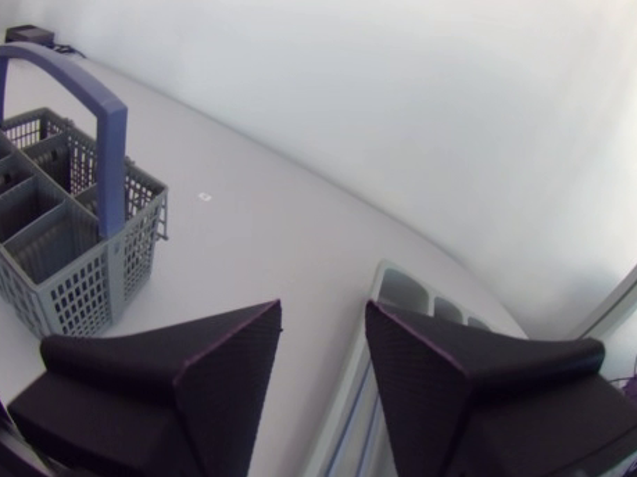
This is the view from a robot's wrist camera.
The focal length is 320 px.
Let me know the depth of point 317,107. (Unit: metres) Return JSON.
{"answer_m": 0.618}

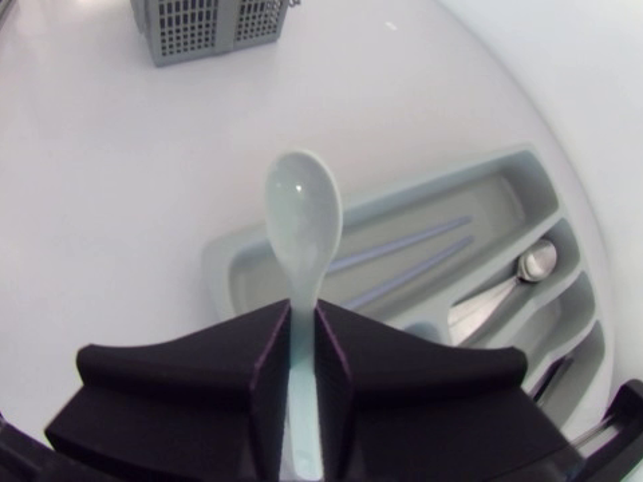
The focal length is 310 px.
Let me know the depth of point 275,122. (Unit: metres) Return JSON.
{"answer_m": 0.250}

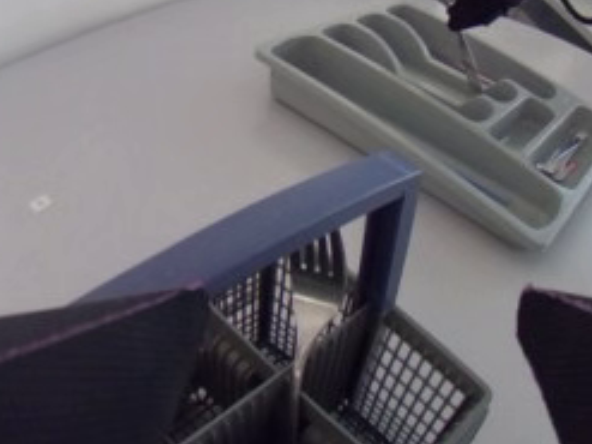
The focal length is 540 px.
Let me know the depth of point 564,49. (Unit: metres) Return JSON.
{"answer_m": 0.810}

